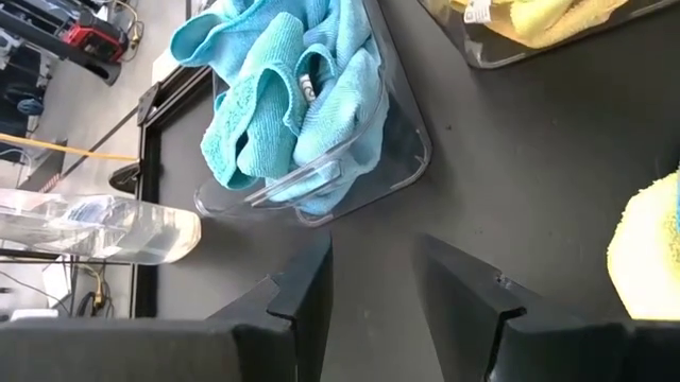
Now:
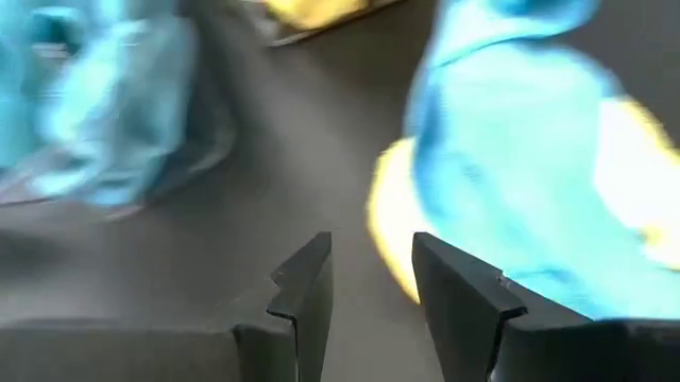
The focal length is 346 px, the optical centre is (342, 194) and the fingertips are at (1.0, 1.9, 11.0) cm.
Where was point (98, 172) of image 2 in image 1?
[319, 186]
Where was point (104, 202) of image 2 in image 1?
[311, 210]
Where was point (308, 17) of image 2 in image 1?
[532, 38]
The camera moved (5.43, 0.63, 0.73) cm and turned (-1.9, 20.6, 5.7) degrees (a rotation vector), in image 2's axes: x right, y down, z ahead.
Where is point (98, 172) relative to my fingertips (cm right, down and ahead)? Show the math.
Match in image 1: (319, 186)
Lens distortion: small
Without the rotation = (319, 186) rotated by (1.9, -20.6, -5.7) degrees = (184, 182)
Parallax in x = 184 - 98 = 86 px
Pixels from centre = 184 - 342 = -158 px
Depth = (focal length × move right - pixels from centre × move ahead) / parallax = (346 × 5.43 - (-158) × 0.73) / 86 = (1878.78 - (-115.34)) / 86 = 1994.12 / 86 = 23.2 cm
Right of the camera ≈ -16.6 cm
Down from the camera ≈ -1.5 cm
From the fingertips = (right, down, depth) - fingertips = (-16.6, -1.5, 23.2) - (1.0, 1.9, 11.0) = (-17.6, -3.4, 12.2) cm
If I closed now, would that point be between the fingertips? no
